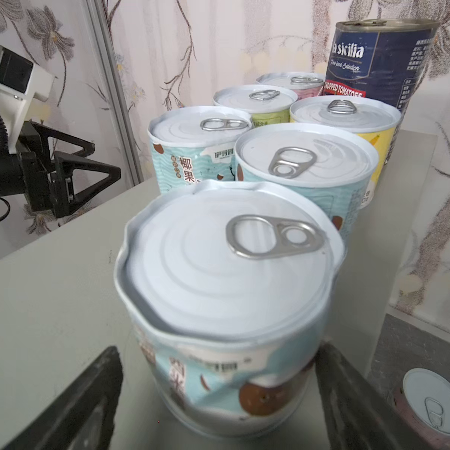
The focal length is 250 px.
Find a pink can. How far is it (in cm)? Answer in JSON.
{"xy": [429, 404], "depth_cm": 34.7}
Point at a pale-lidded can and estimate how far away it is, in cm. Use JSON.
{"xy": [186, 130], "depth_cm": 17.7}
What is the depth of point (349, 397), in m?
0.074
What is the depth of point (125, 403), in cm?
10.4
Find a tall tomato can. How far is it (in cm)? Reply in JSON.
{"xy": [379, 49], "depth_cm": 19.1}
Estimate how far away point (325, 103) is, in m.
0.211
